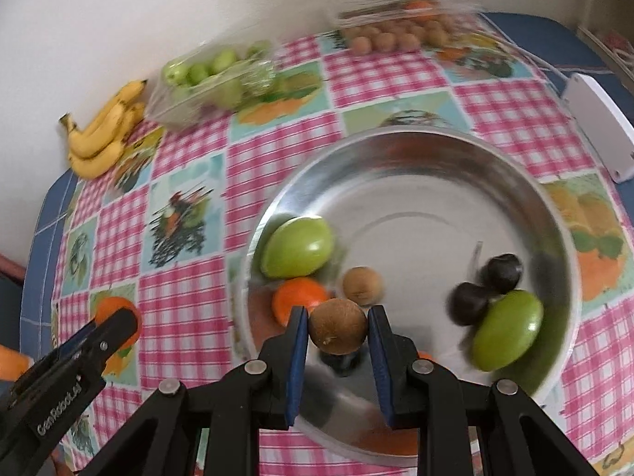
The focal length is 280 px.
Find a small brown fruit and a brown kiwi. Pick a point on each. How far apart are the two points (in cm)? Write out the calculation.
Small brown fruit: pixel (361, 285), depth ≈ 18.1 cm
Brown kiwi: pixel (337, 326), depth ≈ 11.3 cm
Offset across the image ≈ 1.8 cm
Depth offset = 18.1 - 11.3 = 6.8 cm
Straight-line distance = √(offset across the image² + depth offset²) = √(1.8² + 6.8²) = 7.0 cm
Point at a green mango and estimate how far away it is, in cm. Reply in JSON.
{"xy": [297, 247], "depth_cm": 19.0}
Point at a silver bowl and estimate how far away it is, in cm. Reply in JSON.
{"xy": [410, 146], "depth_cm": 21.1}
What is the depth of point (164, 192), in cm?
29.5
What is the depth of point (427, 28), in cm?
27.3
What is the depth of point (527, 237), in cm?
17.7
